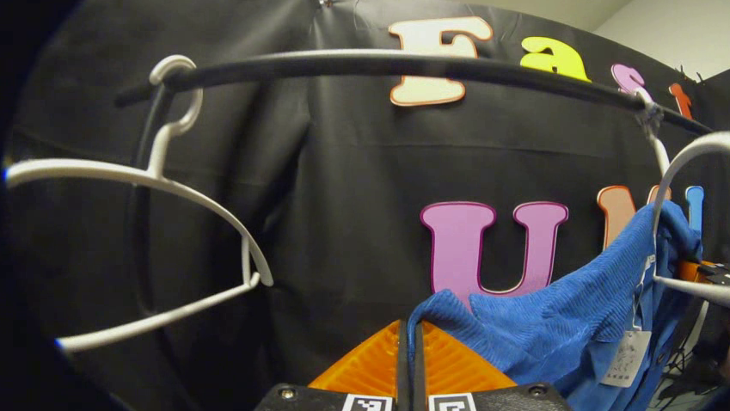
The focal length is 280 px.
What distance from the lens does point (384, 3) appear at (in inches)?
24.23

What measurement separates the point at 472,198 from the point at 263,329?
51.9 cm

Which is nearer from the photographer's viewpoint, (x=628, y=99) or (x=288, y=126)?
(x=628, y=99)

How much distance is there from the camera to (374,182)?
552mm

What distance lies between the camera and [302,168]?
1.792 ft

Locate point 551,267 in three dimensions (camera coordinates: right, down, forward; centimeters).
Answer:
(37.3, 15.2, 45.3)

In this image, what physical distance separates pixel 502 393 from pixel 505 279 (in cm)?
49.0

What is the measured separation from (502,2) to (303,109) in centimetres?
180.1

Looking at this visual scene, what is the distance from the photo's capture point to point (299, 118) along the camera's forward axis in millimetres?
532

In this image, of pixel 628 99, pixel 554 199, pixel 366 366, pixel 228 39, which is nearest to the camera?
pixel 366 366

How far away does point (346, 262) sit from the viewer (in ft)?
1.72

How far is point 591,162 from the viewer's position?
44.8cm

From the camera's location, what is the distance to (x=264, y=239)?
50.6 centimetres

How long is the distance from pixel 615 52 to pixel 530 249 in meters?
0.83

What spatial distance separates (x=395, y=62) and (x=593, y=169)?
1.903 feet

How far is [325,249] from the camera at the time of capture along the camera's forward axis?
0.53m

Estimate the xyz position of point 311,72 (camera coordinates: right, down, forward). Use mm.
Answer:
(-32, -80, 131)

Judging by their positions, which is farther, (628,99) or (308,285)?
(308,285)

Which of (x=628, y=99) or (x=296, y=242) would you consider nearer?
(x=628, y=99)

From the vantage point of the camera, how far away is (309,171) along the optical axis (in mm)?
550

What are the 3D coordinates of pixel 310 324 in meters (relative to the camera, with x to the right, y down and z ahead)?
(-0.115, 0.264, 0.490)

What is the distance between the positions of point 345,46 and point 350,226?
51.9cm

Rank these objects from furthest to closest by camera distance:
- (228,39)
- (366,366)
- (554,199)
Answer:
(554,199), (228,39), (366,366)
